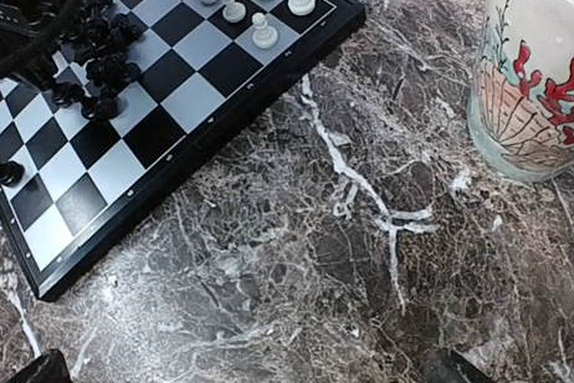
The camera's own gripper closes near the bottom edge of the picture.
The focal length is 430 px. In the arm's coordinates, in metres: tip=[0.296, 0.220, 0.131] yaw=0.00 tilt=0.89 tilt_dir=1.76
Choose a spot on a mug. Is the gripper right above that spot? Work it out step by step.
Mug: pixel (563, 78)
Spot straight below the gripper: (305, 360)
Error right in the picture ≈ 0.109 m
Error up in the picture ≈ 0.084 m
Picture right, in the arm's axes = (cos(yaw), sin(yaw)) = (cos(0.00), sin(0.00)) = (1.000, 0.000)
Picture up, in the arm's axes = (-sin(yaw), cos(yaw)) = (0.000, 1.000)
Move = error right × picture right + error up × picture up = 0.109 × (1.000, 0.000) + 0.084 × (0.000, 1.000) = (0.109, 0.084) m
New position = tip + move = (0.296, 0.220) + (0.109, 0.084) = (0.405, 0.304) m
Distance to move = √(0.109² + 0.084²) = 0.138 m
Lined up (within 0.02 m)? 0.138 ≥ 0.02, so no
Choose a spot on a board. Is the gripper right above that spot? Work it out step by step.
Board: pixel (93, 180)
Spot straight below the gripper: (305, 360)
Error right in the picture ≈ -0.127 m
Error up in the picture ≈ 0.107 m
Picture right, in the arm's axes = (cos(yaw), sin(yaw)) = (cos(0.00), sin(0.00)) = (1.000, 0.000)
Picture up, in the arm's axes = (-sin(yaw), cos(yaw)) = (0.000, 1.000)
Move = error right × picture right + error up × picture up = -0.127 × (1.000, 0.000) + 0.107 × (0.000, 1.000) = (-0.127, 0.107) m
New position = tip + move = (0.296, 0.220) + (-0.127, 0.107) = (0.169, 0.327) m
Distance to move = √((-0.127)² + 0.107²) = 0.166 m
Lined up (within 0.02 m)? 0.166 ≥ 0.02, so no
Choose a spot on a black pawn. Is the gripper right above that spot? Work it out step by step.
Black pawn: pixel (8, 172)
Spot straight below the gripper: (305, 360)
Error right in the picture ≈ -0.200 m
Error up in the picture ≈ 0.116 m
Picture right, in the arm's axes = (cos(yaw), sin(yaw)) = (cos(0.00), sin(0.00)) = (1.000, 0.000)
Picture up, in the arm's axes = (-sin(yaw), cos(yaw)) = (0.000, 1.000)
Move = error right × picture right + error up × picture up = -0.200 × (1.000, 0.000) + 0.116 × (0.000, 1.000) = (-0.200, 0.116) m
New position = tip + move = (0.296, 0.220) + (-0.200, 0.116) = (0.096, 0.336) m
Distance to move = √((-0.200)² + 0.116²) = 0.231 m
Lined up (within 0.02 m)? 0.231 ≥ 0.02, so no
